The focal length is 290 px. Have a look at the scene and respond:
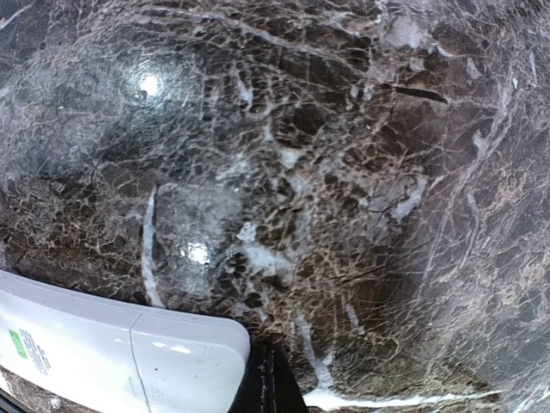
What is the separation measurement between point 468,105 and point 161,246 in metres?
0.106

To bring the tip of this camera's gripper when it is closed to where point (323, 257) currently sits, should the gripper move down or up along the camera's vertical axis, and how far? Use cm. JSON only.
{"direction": "up", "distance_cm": 3.7}

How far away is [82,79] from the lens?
7.8cm

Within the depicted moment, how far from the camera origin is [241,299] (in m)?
0.091

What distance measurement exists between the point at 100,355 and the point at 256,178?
7.9 cm

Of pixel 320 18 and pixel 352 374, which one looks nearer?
pixel 320 18

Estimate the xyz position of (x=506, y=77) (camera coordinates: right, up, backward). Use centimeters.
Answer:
(7.9, 4.3, -6.8)

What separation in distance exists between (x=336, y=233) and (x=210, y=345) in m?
0.049

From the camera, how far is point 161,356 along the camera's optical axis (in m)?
0.079

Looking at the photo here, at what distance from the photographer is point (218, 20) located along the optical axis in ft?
0.236

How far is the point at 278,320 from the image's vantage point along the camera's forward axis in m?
0.092

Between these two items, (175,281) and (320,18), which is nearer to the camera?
(320,18)

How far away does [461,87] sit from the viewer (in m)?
0.071

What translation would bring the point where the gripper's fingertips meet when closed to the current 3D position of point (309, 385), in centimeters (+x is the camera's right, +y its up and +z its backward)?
(1.6, -1.6, -0.4)

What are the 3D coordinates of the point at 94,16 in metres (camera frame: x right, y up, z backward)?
(-0.058, 0.063, -0.072)

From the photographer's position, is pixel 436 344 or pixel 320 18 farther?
pixel 436 344

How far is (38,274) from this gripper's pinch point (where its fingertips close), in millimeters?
100

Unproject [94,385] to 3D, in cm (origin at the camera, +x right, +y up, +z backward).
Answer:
(-6.5, -6.7, -8.5)

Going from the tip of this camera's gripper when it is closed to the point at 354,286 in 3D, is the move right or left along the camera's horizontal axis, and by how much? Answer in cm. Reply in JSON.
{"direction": "right", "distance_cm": 2.7}

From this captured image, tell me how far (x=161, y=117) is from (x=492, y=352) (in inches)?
6.18

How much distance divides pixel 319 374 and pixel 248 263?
0.052 m

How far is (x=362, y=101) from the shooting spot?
2.94 inches

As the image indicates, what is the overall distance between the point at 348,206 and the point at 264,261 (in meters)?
0.030

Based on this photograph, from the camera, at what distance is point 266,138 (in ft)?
0.259

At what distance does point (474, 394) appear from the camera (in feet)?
0.319
